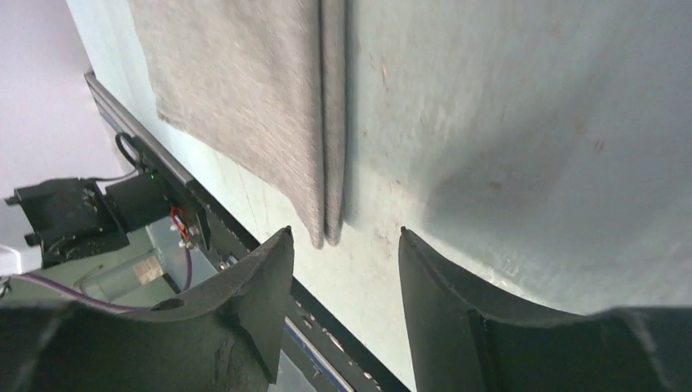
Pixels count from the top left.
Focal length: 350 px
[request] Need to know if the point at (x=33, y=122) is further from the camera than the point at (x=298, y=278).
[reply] yes
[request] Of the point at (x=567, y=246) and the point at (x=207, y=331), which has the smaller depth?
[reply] the point at (x=207, y=331)
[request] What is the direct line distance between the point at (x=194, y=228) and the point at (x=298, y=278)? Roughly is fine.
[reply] 190 millimetres
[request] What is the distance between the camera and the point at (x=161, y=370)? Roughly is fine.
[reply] 50 millimetres
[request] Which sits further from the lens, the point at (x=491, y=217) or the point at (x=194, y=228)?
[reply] the point at (x=194, y=228)
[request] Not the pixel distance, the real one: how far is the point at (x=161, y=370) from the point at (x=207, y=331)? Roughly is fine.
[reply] 9 millimetres
